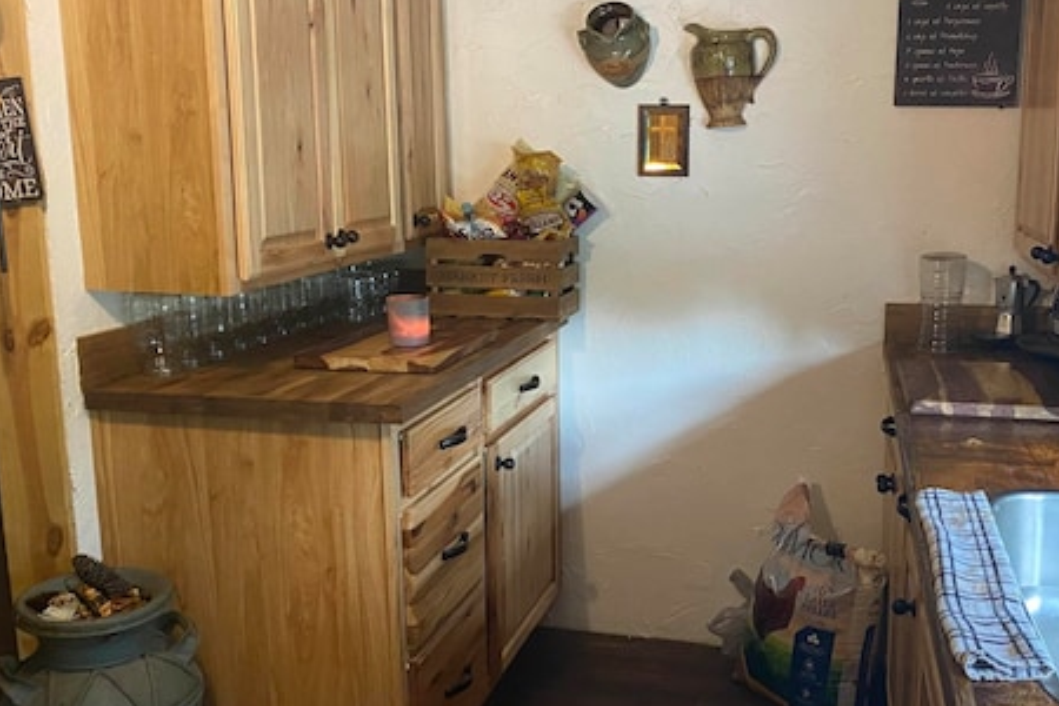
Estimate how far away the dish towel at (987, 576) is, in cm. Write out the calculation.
Endpoints: (936, 488), (1010, 682)
True size ≈ 25.7 cm
Size in pixels = √((1010 − 936)² + (682 − 488)²) = 208 px
Focal length ≈ 1130 px
Depth = focal length × true size / size in pixels = 1130 × 25.7 / 208 = 139.6 cm
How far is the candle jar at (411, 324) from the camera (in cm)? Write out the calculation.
Endpoints: (408, 292), (408, 348)
True size ≈ 12.7 cm
Size in pixels = 348 − 292 = 56 px
Depth = focal length × true size / size in pixels = 1130 × 12.7 / 56 = 256.3 cm
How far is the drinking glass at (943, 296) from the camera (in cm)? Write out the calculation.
Endpoints: (944, 251), (940, 352)
True size ≈ 27.3 cm
Size in pixels = √((944 − 940)² + (352 − 251)²) = 101 px
Depth = focal length × true size / size in pixels = 1130 × 27.3 / 101 = 305.4 cm
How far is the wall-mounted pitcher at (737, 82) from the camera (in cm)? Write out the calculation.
Endpoints: (731, 28), (731, 129)
True size ≈ 26.6 cm
Size in pixels = 129 − 28 = 101 px
Depth = focal length × true size / size in pixels = 1130 × 26.6 / 101 = 297.6 cm
